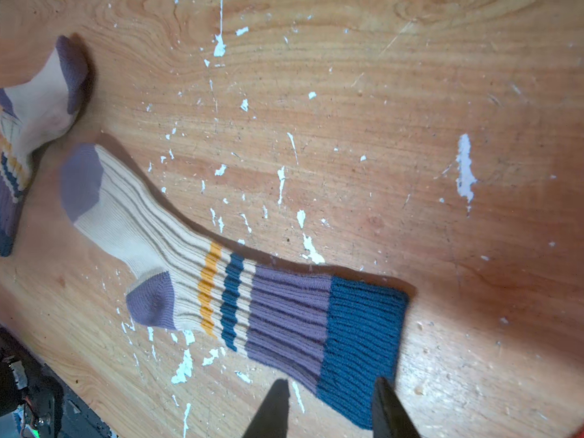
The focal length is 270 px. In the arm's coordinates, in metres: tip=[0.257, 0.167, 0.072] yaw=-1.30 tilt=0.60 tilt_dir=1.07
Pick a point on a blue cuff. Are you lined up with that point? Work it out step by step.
Blue cuff: at (360, 333)
Where the gripper would land if lowered vertically: (376, 338)
Error right in the picture ≈ -0.010 m
Error up in the picture ≈ -0.001 m
Picture right, in the arm's axes = (cos(yaw), sin(yaw)) = (cos(-1.30), sin(-1.30)) = (0.267, -0.964)
Picture up, in the arm's axes = (-sin(yaw), cos(yaw)) = (0.964, 0.267)
Move = error right * picture right + error up * picture up = -0.010 * (0.267, -0.964) + (-0.001) * (0.964, 0.267) = (-0.004, 0.009) m
Goal = tip + move = (0.257, 0.167) + (-0.004, 0.009) = (0.253, 0.176) m
Distance to move = sqrt((-0.004)^2 + 0.009^2) = 0.010 m
Lined up (within 0.02 m)? 0.010 < 0.02, so yes
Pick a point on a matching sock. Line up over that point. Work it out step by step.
Matching sock: at (33, 114)
Where the gripper would land if lowered vertically: (376, 338)
Error right in the picture ≈ -0.379 m
Error up in the picture ≈ 0.160 m
Picture right, in the arm's axes = (cos(yaw), sin(yaw)) = (cos(-1.30), sin(-1.30)) = (0.267, -0.964)
Picture up, in the arm's axes = (-sin(yaw), cos(yaw)) = (0.964, 0.267)
Move = error right * picture right + error up * picture up = -0.379 * (0.267, -0.964) + 0.160 * (0.964, 0.267) = (0.053, 0.408) m
Goal = tip + move = (0.257, 0.167) + (0.053, 0.408) = (0.310, 0.575) m
Distance to move = sqrt(0.053^2 + 0.408^2) = 0.411 m
Lined up before the move (within 0.02 m)? 0.411 >= 0.02, so no
